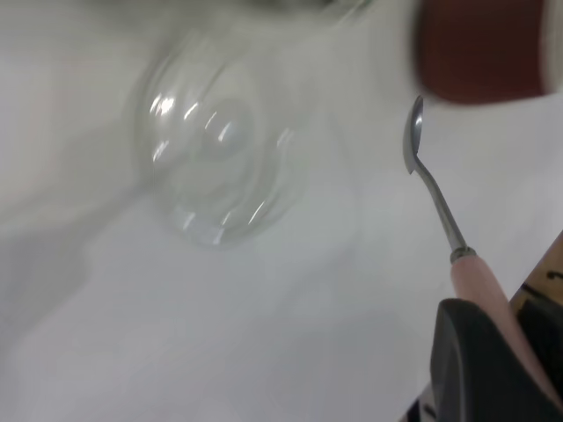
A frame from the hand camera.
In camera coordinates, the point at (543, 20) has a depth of 32.6 centimetres.
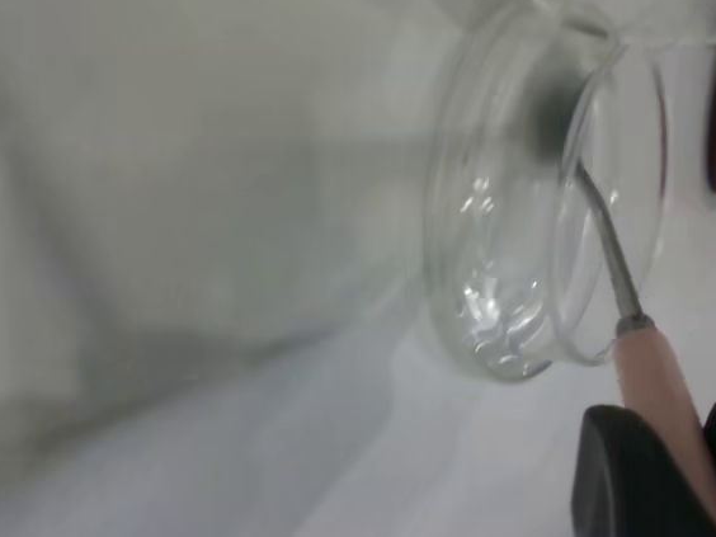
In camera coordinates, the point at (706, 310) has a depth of 39.8 centimetres.
